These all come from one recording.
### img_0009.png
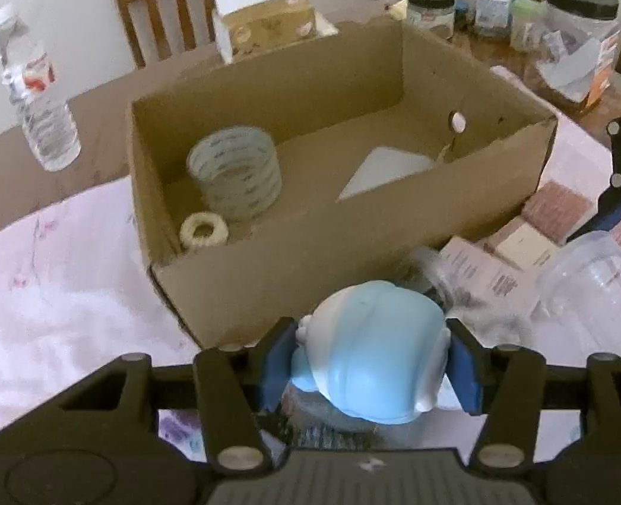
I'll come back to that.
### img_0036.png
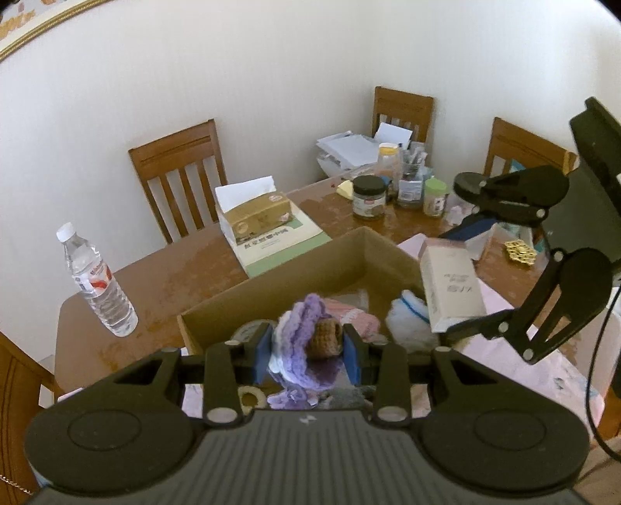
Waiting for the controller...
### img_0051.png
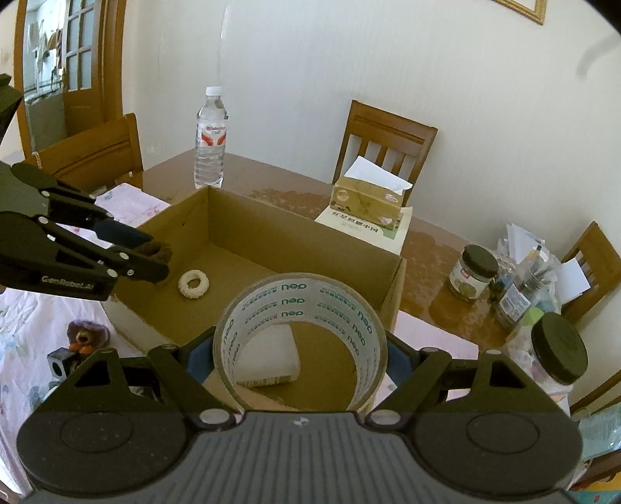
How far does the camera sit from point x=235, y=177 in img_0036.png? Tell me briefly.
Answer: Estimated at 1301 mm.
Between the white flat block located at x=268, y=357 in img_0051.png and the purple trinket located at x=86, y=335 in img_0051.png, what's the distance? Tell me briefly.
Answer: Close to 215 mm.
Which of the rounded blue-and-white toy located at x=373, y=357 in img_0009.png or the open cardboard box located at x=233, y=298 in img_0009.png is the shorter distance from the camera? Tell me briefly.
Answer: The nearer one is the rounded blue-and-white toy.
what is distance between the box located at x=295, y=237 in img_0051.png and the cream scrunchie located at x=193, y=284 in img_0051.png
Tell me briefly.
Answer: It's about 154 mm.
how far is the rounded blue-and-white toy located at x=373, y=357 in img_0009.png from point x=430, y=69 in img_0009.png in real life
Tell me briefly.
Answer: Roughly 361 mm in a straight line.
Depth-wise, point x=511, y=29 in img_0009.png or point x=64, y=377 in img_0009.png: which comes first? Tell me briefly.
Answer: Point x=64, y=377 in img_0009.png.
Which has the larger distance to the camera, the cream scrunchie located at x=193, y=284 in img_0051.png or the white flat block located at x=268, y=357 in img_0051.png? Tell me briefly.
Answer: It would be the cream scrunchie.
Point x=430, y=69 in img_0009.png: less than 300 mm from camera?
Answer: No
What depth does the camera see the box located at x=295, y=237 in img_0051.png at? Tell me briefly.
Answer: Somewhere near 372 mm.
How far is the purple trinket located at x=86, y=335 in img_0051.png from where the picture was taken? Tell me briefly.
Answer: Around 256 mm.
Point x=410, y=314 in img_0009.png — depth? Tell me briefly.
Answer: Around 125 mm.
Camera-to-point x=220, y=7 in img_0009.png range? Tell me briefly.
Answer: Approximately 563 mm.
